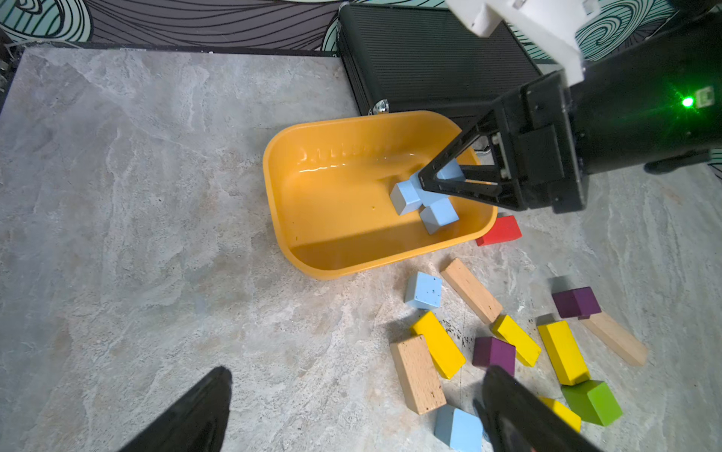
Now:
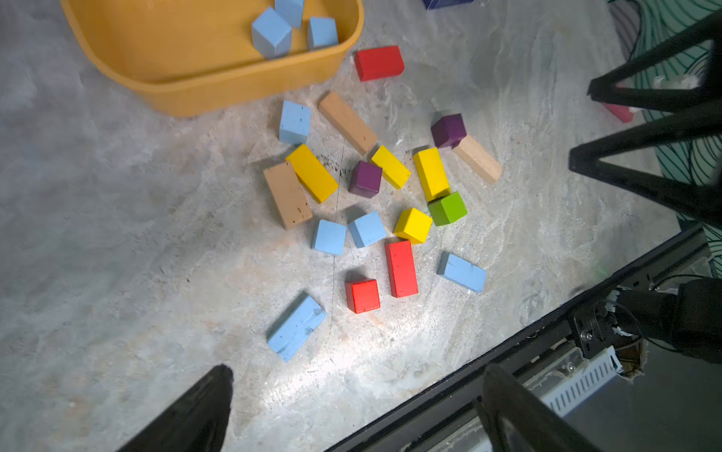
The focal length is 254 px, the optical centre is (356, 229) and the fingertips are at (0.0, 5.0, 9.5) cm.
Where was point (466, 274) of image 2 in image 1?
out of view
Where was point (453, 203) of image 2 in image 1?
[604, 399]
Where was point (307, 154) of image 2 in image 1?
[434, 322]
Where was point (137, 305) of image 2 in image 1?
out of view
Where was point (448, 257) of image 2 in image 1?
out of view
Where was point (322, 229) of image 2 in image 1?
[458, 425]
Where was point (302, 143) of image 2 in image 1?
[428, 309]
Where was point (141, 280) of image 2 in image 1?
out of view
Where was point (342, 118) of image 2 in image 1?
[466, 285]
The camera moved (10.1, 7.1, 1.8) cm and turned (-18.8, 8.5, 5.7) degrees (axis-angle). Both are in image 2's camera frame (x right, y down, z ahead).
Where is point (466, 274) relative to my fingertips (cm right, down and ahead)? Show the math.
Match in image 1: out of view, so can't triangulate
Depth ≈ 32.5 cm
Right of the camera ≈ 14.1 cm
Down from the camera ≈ 5.4 cm
Offset = (right, down, depth) - fingertips = (14.1, 5.4, 32.5) - (0.0, 5.0, 9.5) = (14.1, 0.4, 23.0) cm
Between the fingers? no
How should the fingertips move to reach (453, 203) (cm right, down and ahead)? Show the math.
Match in image 1: (604, 399)
Lens distortion: small
With the camera's turn undone = (604, 399) rotated by (18.8, -8.5, -5.7) degrees = (524, 268)
Shift in x = 524 - 453 = 71 px
Pixels from centre = 524 - 356 = 168 px
Depth = (focal length × move right - pixels from centre × move ahead) / shift = (254 × 10.1 - 168 × 1.8) / 71 = (2565.4 - 302.4) / 71 = 2263 / 71 = 31.9 cm
Right of the camera ≈ 12.2 cm
Down from the camera ≈ -3.0 cm
Offset = (right, down, depth) - fingertips = (12.2, -3.0, 31.9) - (0.0, 5.0, 9.5) = (12.2, -8.0, 22.4) cm
Between the fingers? no
